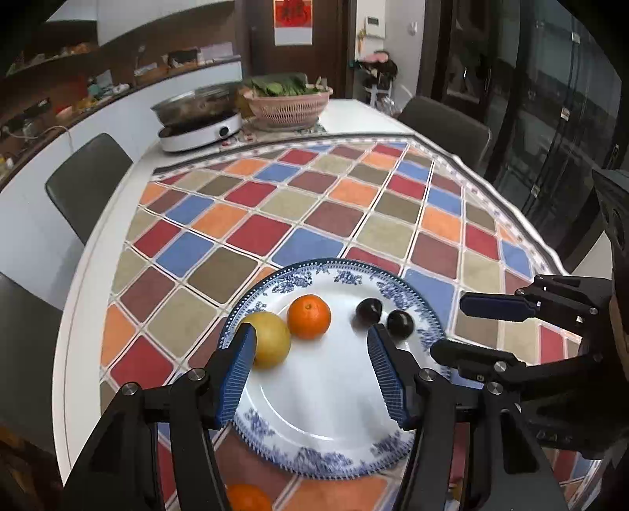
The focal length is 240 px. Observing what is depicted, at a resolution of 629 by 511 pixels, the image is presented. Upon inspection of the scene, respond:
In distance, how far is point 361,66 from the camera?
1.454m

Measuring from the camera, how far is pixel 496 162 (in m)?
1.029

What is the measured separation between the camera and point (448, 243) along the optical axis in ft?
1.011

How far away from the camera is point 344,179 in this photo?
1.329ft

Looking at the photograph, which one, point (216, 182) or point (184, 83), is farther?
point (184, 83)

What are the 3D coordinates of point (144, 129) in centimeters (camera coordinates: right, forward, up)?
(-119.9, 121.9, 98.7)

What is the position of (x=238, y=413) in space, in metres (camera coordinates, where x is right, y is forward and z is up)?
(-0.060, 0.166, -0.120)

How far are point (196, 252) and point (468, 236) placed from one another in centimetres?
39.8

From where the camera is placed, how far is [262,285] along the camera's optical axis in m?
0.246

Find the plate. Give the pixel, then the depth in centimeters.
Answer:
[315,429], 16.6 centimeters

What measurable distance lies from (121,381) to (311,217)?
1.059 ft

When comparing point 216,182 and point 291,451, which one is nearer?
point 291,451

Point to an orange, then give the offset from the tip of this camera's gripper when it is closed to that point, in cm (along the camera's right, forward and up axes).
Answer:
[309,316], offset (-0.2, 7.4, -0.7)

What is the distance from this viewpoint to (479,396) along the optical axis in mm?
64

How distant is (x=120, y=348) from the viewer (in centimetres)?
20.4

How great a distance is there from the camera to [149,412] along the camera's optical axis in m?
0.060

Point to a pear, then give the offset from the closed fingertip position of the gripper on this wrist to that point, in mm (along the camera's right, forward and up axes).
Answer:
[271,340], offset (-31, 50, -22)

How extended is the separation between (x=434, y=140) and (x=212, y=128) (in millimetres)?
635

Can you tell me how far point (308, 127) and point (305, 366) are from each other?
0.616 meters

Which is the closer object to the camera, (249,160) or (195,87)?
(249,160)
